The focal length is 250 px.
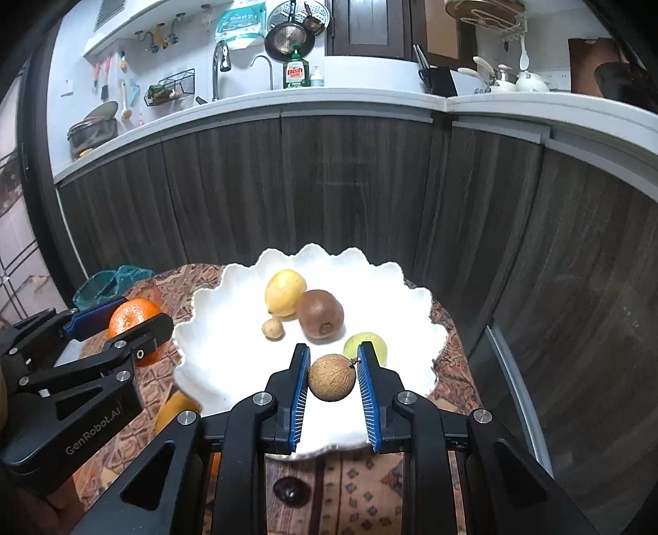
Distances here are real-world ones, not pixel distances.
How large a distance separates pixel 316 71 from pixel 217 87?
0.46 meters

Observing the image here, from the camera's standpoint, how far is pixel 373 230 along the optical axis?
2.396ft

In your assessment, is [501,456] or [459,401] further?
[459,401]

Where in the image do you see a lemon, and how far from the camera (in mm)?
[285,291], 308 mm

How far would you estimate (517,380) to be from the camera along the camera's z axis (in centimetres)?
29.6

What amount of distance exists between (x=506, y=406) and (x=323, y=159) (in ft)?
2.25

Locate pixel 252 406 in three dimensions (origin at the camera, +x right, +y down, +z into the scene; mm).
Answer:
(-25, 38, 69)

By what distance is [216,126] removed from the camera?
1.804 ft

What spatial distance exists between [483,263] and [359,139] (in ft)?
1.40

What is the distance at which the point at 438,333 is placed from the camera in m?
0.23

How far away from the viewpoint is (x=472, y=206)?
457 mm

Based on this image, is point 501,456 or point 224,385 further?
point 224,385

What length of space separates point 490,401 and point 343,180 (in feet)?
2.05

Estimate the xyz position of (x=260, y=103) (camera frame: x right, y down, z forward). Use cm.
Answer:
(-18.1, -45.2, 50.6)

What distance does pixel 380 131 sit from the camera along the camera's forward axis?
55.8 centimetres

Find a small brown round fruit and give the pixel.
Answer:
(331, 377)

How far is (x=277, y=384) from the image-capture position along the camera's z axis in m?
0.08

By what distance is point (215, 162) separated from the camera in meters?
0.62

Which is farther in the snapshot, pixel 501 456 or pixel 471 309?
pixel 471 309
